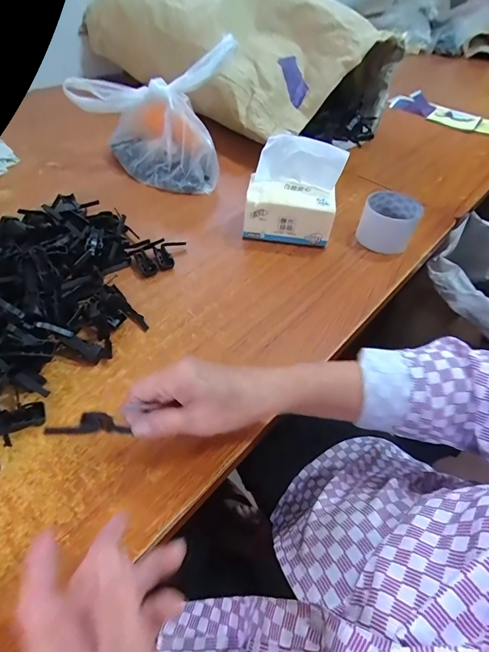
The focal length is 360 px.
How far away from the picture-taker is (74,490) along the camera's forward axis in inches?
12.48

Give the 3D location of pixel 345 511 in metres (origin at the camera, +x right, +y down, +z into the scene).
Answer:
(0.088, 0.160, 0.311)

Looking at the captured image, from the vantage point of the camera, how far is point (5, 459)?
330 millimetres

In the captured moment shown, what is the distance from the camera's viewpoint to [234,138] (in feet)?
2.568

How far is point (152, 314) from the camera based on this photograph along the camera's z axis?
0.448 meters

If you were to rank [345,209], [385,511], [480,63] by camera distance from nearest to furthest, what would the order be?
[385,511] → [345,209] → [480,63]

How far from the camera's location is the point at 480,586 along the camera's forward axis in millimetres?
191

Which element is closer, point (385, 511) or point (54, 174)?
point (385, 511)

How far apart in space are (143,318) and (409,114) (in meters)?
0.951

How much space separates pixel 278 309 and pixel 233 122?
1.570ft

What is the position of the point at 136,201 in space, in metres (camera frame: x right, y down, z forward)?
(-0.182, -0.209, 0.606)

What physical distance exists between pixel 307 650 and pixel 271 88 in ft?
2.648

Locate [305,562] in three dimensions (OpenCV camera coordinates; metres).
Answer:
(0.049, 0.187, 0.285)

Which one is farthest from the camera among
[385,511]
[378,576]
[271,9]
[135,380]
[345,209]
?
[271,9]

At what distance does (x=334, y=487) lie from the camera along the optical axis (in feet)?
1.175

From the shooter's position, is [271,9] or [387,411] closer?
[387,411]

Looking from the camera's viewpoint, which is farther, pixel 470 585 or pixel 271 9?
pixel 271 9

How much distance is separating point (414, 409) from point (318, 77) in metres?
0.717

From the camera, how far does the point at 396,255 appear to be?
0.561m

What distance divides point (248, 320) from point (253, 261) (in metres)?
0.115

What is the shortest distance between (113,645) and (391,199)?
0.612 metres

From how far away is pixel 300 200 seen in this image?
1.692 ft

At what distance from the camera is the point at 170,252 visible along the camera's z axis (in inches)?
20.53
